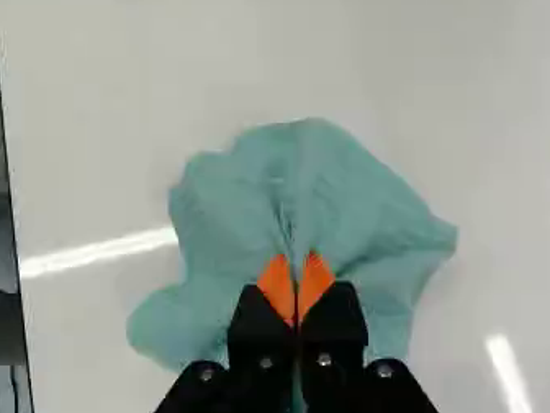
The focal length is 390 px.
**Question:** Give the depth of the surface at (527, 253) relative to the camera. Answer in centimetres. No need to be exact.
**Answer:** ~28 centimetres.

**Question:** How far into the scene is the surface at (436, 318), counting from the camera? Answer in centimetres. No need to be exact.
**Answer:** ~27 centimetres.

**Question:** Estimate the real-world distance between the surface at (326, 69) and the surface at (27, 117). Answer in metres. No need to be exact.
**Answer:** ~0.24 metres.

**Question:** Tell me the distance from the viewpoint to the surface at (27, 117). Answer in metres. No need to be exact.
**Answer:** ~0.32 metres.

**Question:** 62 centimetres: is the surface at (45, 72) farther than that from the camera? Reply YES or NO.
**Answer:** NO.

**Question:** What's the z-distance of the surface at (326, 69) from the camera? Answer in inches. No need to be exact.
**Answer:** ~13 inches.

